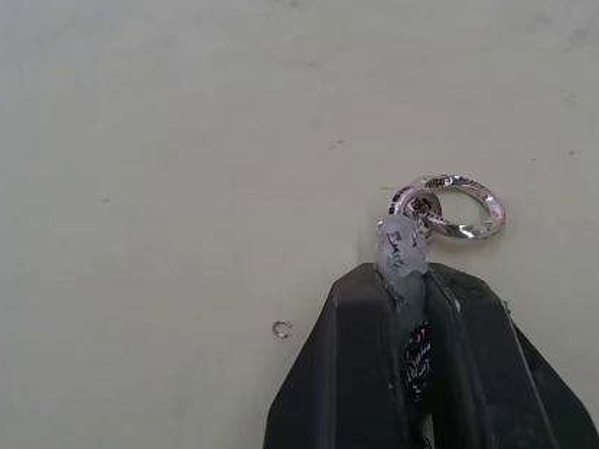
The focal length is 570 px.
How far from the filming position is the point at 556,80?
151 millimetres

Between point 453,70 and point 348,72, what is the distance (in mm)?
30

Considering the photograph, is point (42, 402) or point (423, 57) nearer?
point (42, 402)

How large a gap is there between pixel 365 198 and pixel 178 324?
0.047 m

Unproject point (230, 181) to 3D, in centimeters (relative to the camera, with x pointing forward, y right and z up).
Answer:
(12.8, -1.5, 1.0)

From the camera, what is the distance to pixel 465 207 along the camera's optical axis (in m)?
0.119

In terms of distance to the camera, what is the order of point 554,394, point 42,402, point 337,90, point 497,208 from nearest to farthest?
1. point 554,394
2. point 42,402
3. point 497,208
4. point 337,90

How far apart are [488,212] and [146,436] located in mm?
77

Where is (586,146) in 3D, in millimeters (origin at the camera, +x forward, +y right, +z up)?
(131, 69, 19)

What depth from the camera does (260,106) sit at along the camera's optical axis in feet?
0.488

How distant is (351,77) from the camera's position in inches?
6.17

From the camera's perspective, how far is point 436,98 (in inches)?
5.82

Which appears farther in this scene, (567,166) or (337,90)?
(337,90)

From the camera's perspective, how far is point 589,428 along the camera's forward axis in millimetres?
61

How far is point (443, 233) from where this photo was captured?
111 millimetres

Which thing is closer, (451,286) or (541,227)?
(451,286)

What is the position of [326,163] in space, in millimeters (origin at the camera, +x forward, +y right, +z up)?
(131, 6, 14)

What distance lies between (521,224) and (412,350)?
46 millimetres

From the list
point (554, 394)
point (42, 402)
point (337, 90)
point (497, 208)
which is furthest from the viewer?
point (337, 90)

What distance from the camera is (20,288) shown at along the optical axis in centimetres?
11.0

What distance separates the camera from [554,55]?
6.28 inches

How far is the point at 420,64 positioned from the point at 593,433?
0.120 meters

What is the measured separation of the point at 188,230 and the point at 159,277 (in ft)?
0.040
